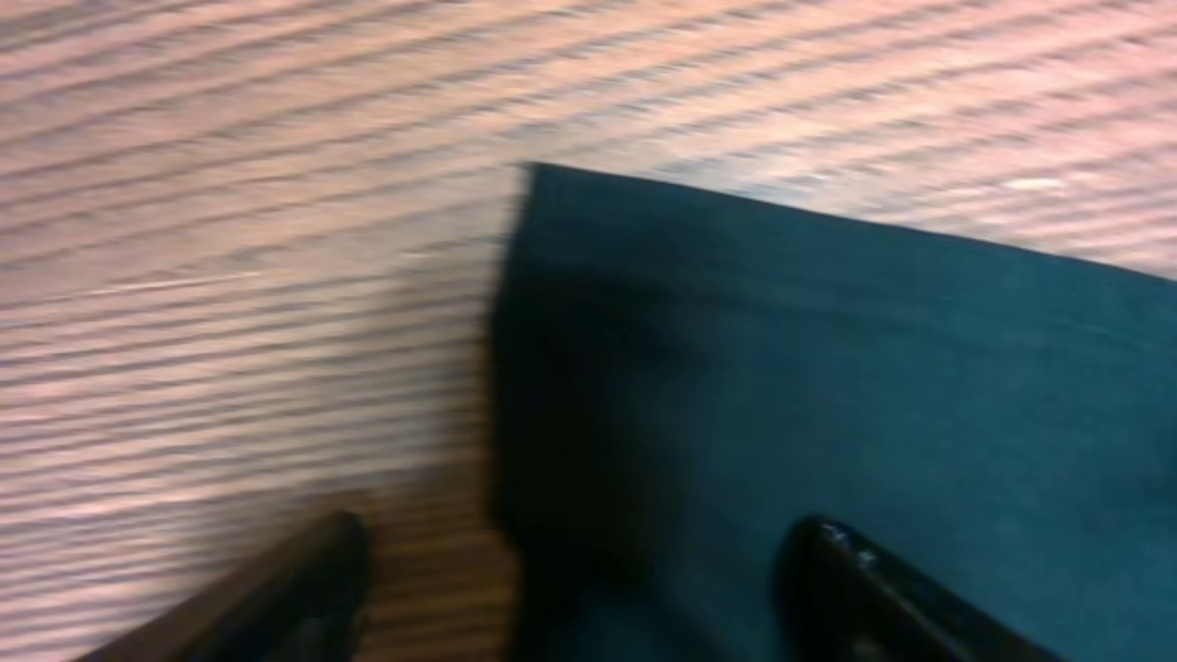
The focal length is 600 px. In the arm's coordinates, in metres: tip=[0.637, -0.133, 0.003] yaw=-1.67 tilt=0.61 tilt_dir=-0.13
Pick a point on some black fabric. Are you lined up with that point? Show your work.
Black fabric: pixel (775, 365)
Spot straight below the gripper: (585, 538)
Offset right in the picture: about 0.032 m
Offset up in the picture: about 0.029 m
Picture right, in the arm's axes = (cos(yaw), sin(yaw)) = (cos(-1.67), sin(-1.67)) = (-0.099, -0.995)
Picture up, in the arm's axes = (-sin(yaw), cos(yaw)) = (0.995, -0.099)
Move = offset right * picture right + offset up * picture up = 0.032 * (-0.099, -0.995) + 0.029 * (0.995, -0.099) = (0.026, -0.035) m
New position = tip + move = (0.637, -0.133) + (0.026, -0.035) = (0.663, -0.168) m
Length of the move = sqrt(0.026^2 + (-0.035)^2) = 0.044 m
Lined up (within 0.02 m)? 0.044 >= 0.02, so no
